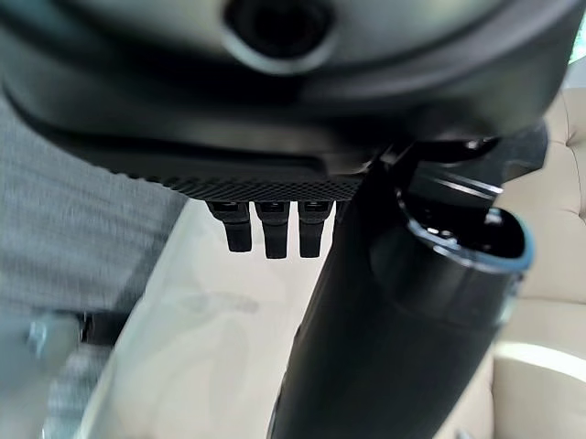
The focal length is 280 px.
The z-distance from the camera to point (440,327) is 5.8 cm.
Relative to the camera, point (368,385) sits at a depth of 6.8 cm.
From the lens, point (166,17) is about 3.9 cm away.
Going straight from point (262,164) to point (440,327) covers 5.3 cm.
